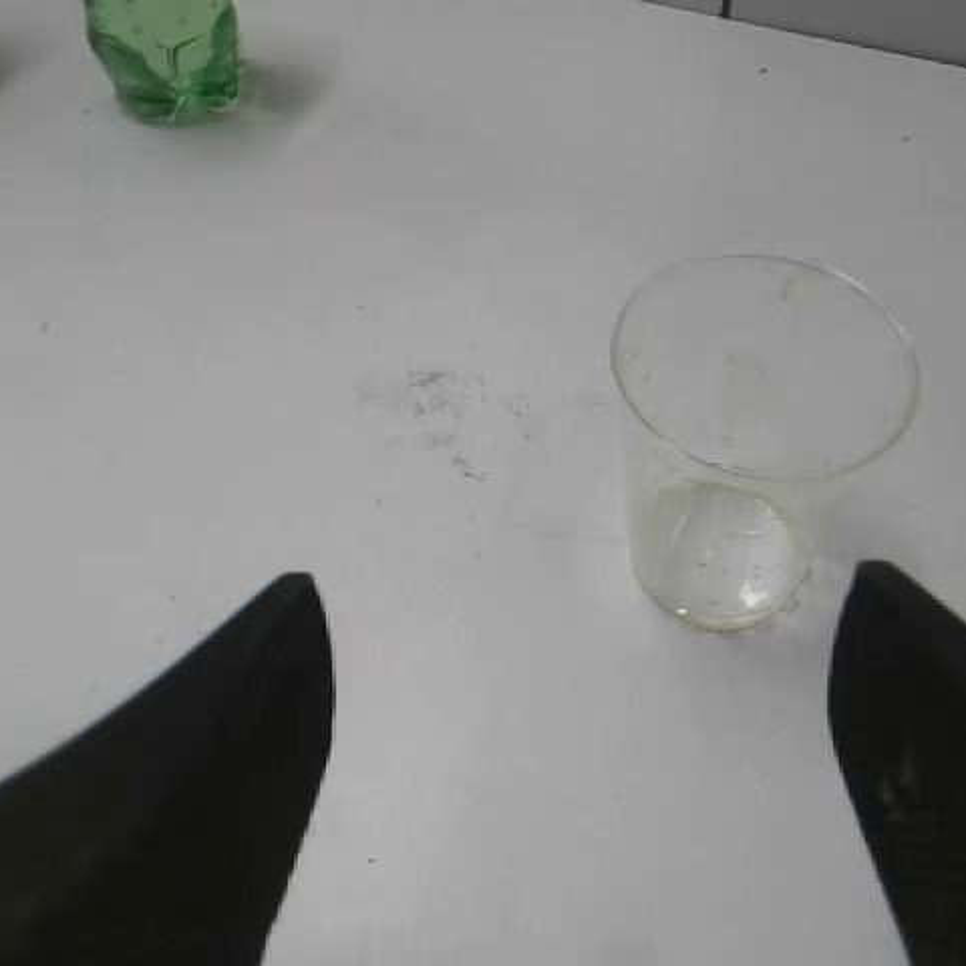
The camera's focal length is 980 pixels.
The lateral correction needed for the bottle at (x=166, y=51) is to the left.
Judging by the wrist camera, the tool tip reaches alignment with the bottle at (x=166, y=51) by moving up.
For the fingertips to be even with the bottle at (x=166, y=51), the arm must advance 34.3 cm.
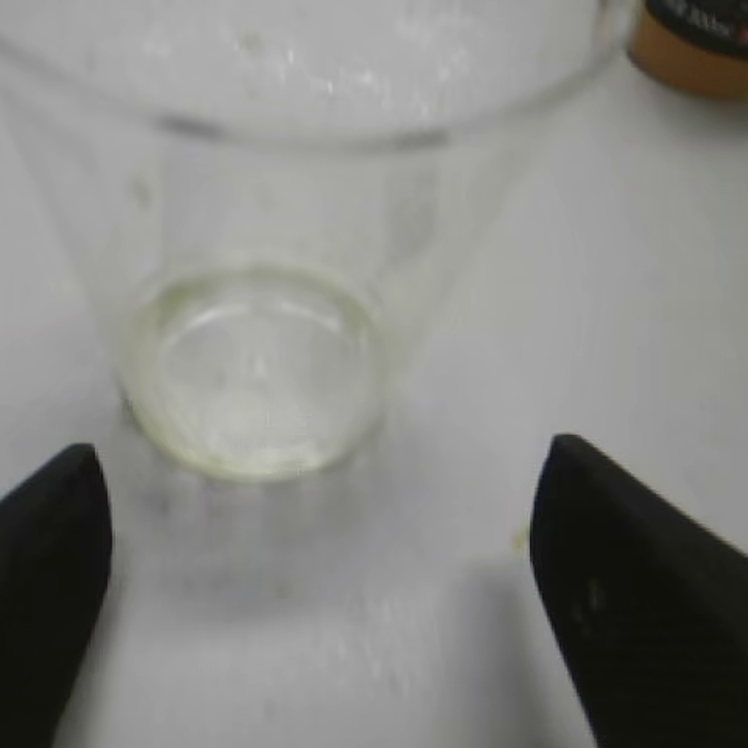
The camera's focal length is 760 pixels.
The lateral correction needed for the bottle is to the right.
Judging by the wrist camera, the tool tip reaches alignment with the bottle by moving up.
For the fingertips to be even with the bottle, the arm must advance 13.6 cm.
